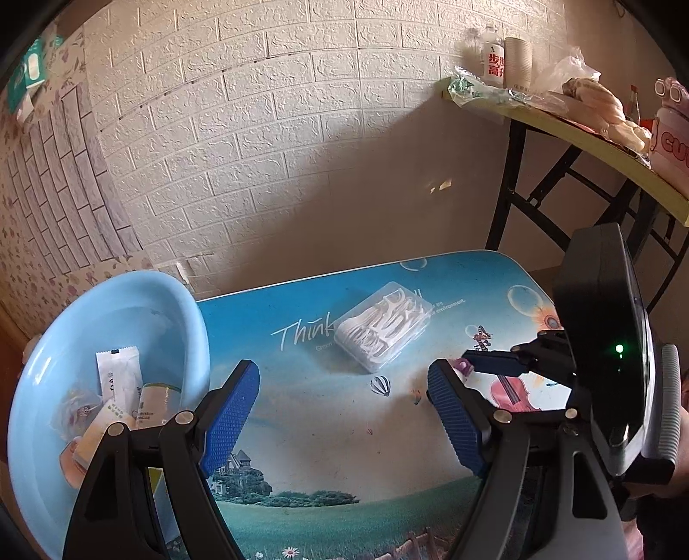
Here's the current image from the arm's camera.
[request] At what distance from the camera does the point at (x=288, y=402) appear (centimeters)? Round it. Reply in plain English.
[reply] From where the picture was taken, the point at (x=288, y=402) is about 19 centimeters away.
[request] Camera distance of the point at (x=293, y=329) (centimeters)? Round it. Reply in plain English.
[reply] The point at (x=293, y=329) has a depth from the camera of 25 centimeters.
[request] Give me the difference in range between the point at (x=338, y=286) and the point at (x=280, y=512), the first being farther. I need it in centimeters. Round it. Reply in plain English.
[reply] The front-to-back separation from the point at (x=280, y=512) back to the point at (x=338, y=286) is 16 centimeters.
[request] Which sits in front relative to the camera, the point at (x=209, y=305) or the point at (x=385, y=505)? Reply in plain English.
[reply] Of the point at (x=209, y=305) and the point at (x=385, y=505), the one in front from the camera's view is the point at (x=385, y=505).
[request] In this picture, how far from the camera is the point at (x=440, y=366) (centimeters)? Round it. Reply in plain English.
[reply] The depth of the point at (x=440, y=366) is 10 centimeters.
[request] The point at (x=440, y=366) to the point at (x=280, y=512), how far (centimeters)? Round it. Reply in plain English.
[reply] A string stretched from the point at (x=440, y=366) to the point at (x=280, y=512) would measure 14 centimeters.
